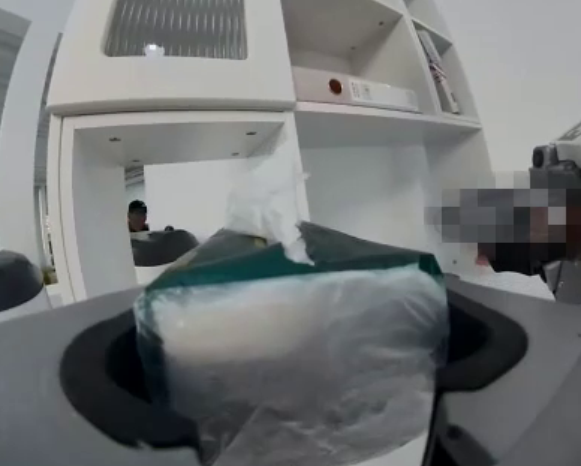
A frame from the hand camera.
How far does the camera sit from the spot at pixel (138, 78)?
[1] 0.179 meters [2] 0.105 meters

1

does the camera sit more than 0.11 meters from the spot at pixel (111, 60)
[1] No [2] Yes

2

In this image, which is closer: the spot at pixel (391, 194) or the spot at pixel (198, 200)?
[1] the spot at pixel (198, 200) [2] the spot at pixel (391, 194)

2

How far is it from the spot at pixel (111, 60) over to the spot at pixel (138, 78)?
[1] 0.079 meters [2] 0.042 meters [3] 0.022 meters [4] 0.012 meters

2

